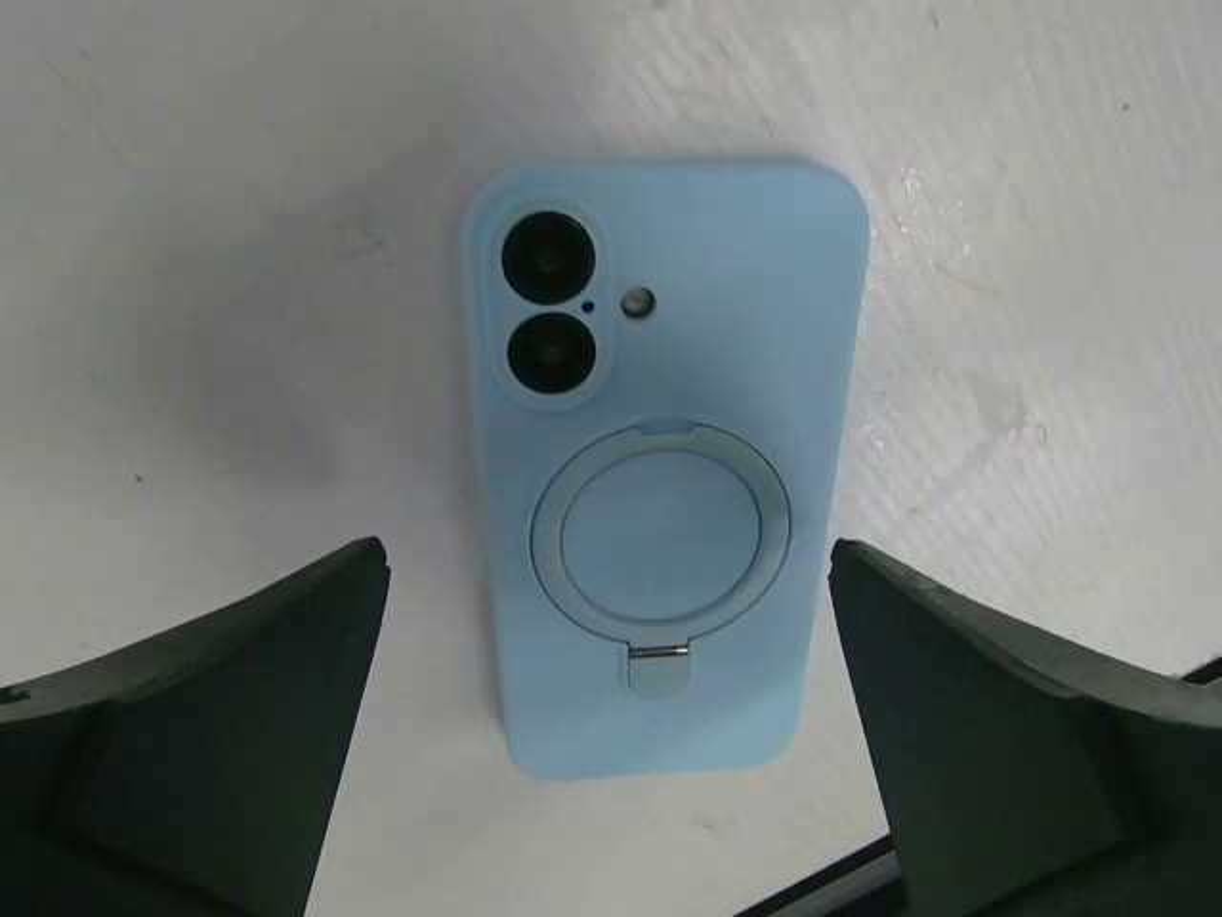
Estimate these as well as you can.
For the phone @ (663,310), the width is 7.5 centimetres.
